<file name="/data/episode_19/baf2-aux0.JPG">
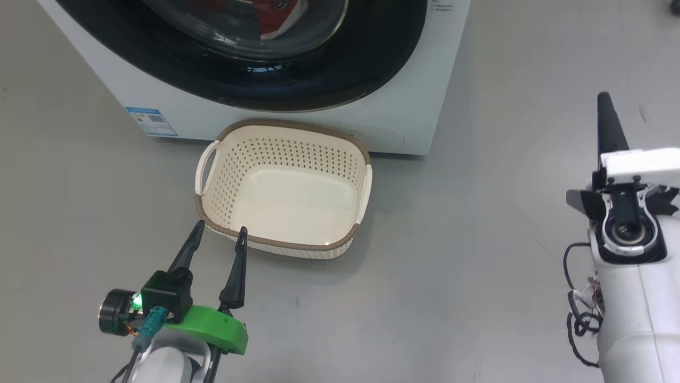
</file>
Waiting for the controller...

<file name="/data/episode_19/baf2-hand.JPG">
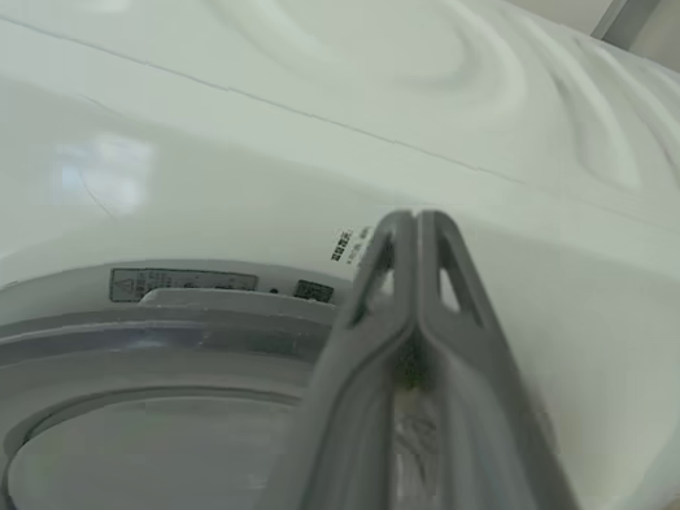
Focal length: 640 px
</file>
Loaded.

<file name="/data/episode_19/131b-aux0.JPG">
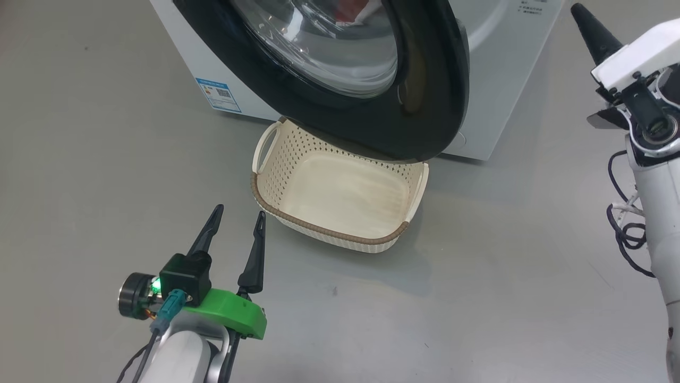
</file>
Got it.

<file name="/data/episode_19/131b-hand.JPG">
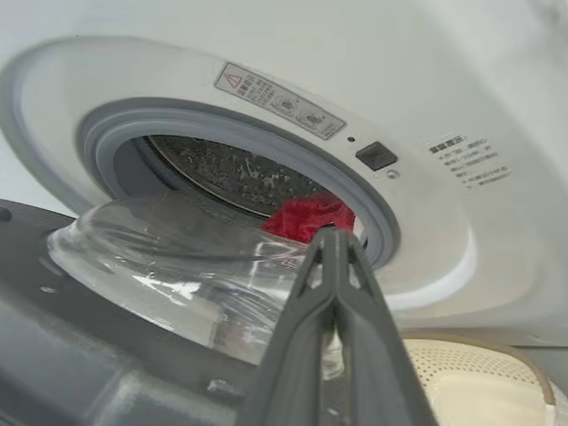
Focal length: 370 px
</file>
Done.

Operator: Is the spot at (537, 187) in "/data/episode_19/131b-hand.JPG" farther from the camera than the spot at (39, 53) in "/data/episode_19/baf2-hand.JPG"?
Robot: No
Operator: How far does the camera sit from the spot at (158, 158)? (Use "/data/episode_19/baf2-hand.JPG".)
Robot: 11.0 in
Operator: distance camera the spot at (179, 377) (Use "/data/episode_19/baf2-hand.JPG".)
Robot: 13.2 in
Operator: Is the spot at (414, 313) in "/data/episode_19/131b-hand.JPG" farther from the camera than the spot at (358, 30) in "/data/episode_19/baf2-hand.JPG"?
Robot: No
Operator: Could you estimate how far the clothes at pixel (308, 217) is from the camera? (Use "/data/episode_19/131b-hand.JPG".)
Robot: 19.2 in
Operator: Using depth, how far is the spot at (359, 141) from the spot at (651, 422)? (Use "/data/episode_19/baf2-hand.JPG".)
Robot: 10.3 in
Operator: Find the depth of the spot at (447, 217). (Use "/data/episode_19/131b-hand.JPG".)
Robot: 9.4 in
